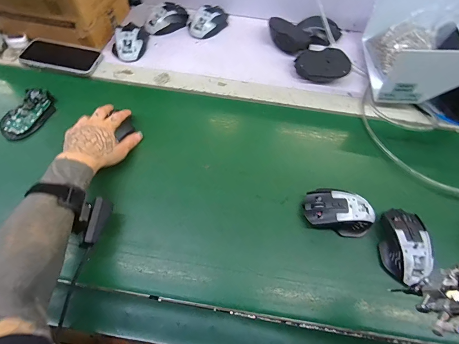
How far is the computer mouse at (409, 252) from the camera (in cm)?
44.6
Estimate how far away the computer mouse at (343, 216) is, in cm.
46.6
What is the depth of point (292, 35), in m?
0.665
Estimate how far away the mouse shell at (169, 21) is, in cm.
70.5
